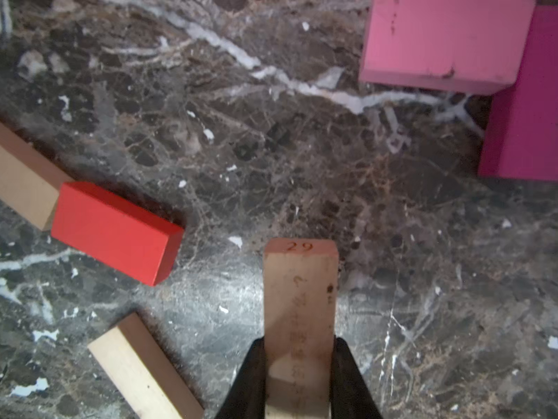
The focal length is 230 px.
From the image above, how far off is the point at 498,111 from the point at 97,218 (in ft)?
0.640

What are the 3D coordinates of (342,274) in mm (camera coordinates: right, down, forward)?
(35, 33, 125)

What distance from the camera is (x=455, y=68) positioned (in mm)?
90

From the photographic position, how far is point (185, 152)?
0.129m

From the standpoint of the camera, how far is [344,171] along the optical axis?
0.385ft

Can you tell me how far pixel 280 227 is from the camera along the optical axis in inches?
5.00

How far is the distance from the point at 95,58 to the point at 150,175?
60 mm

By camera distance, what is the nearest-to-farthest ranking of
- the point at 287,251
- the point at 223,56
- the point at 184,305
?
the point at 287,251, the point at 223,56, the point at 184,305

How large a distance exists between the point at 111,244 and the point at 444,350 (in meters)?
0.186

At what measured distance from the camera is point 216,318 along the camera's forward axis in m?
0.141

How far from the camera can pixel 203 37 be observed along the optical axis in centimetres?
11.9

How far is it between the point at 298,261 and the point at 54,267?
164 millimetres

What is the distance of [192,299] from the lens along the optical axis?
0.142 metres

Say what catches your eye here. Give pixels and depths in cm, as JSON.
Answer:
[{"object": "dark magenta block", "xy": [547, 98], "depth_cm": 8.7}, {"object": "numbered tan plank", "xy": [300, 301], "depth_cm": 7.7}, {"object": "pale pink block", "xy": [442, 44], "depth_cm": 9.0}]

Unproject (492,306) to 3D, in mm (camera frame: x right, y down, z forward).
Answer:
(113, 48, 115)

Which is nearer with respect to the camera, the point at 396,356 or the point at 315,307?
the point at 315,307

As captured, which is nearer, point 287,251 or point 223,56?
point 287,251

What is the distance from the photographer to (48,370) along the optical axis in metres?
0.167
